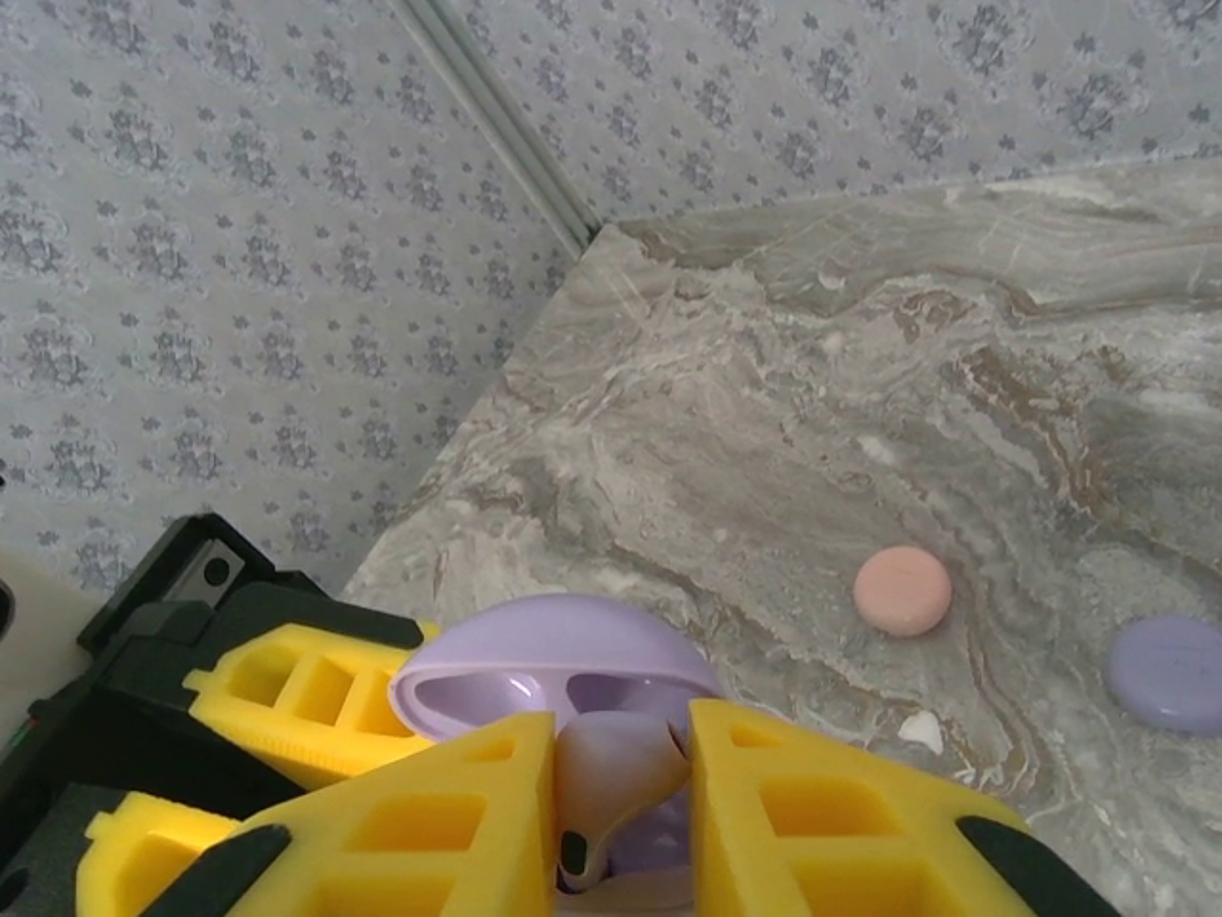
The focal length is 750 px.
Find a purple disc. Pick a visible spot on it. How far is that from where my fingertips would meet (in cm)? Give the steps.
Where the fingertips would meet: at (622, 741), depth ≈ 9.3 cm
Purple disc: at (1165, 667), depth ≈ 30.7 cm
Forward = object depth − fingertip depth = 30.7 − 9.3 = 21.4 cm
Right of the fingertips ≈ 22.9 cm
Down from the fingertips ≈ 5.1 cm
Total distance = √(forward² + right² + down²) = √(21.4² + 22.9² + 5.1²) = 31.8 cm
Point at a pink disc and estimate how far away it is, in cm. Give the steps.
Pixel: (902, 591)
Opposite edges: (854, 591), (951, 591)
Apparent span = 951 − 854 = 97 px
Actual span ≈ 4.8 cm
Depth = focal length × actual span ÷ apparent span = 750 × 4.8 ÷ 97 = 37.1 cm
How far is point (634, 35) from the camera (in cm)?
65.4
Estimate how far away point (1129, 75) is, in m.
0.48
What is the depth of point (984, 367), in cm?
46.7
